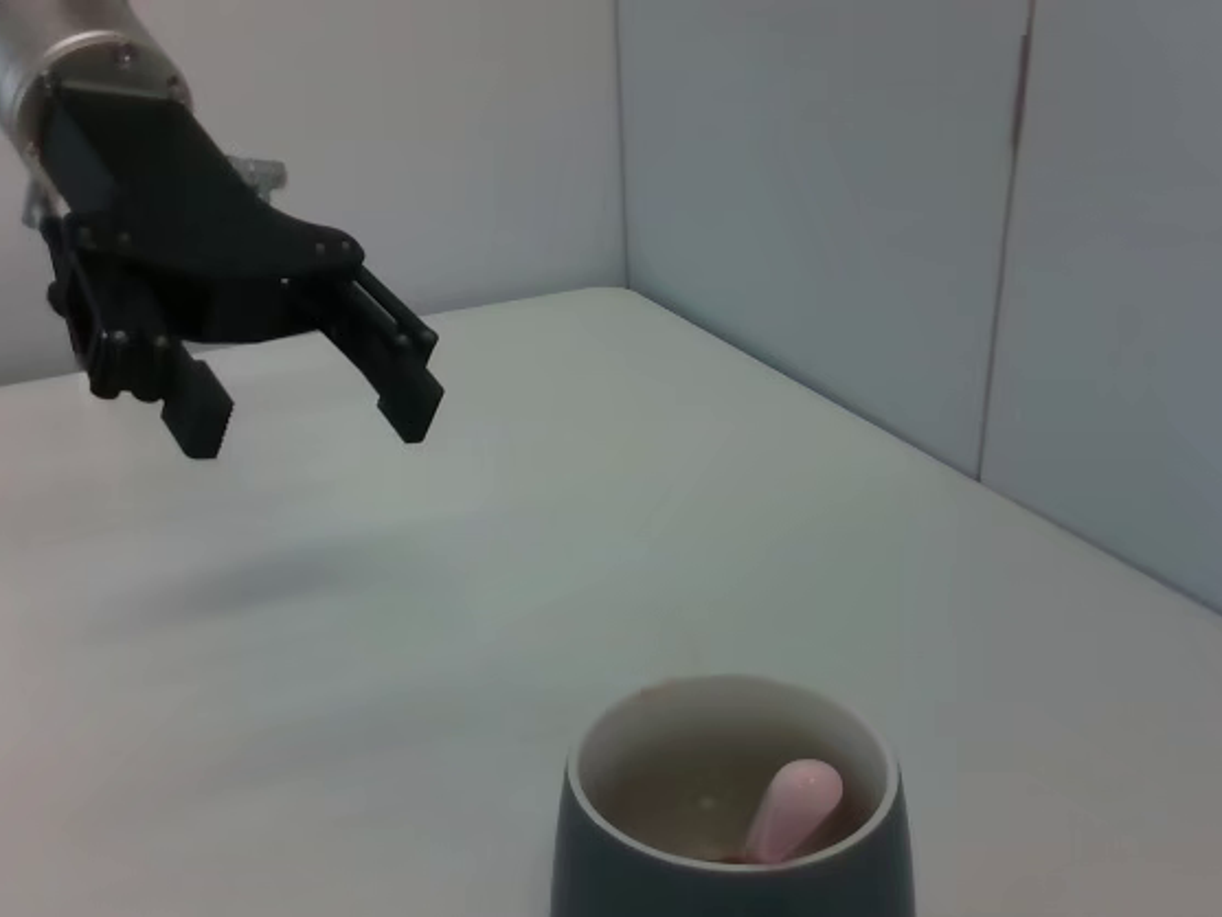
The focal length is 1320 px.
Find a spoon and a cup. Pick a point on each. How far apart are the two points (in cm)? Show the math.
Spoon: pixel (793, 810), depth ≈ 28.3 cm
Cup: pixel (736, 900), depth ≈ 28.7 cm
Gap in the image plane ≈ 2.3 cm
Depth gap = 28.7 - 28.3 = 0.4 cm
Straight-line distance = √(gap in the image plane² + depth gap²) = √(2.3² + 0.4²) = 2.3 cm
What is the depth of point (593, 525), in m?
0.623
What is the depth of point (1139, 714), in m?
0.481
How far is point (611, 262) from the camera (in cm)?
95.4
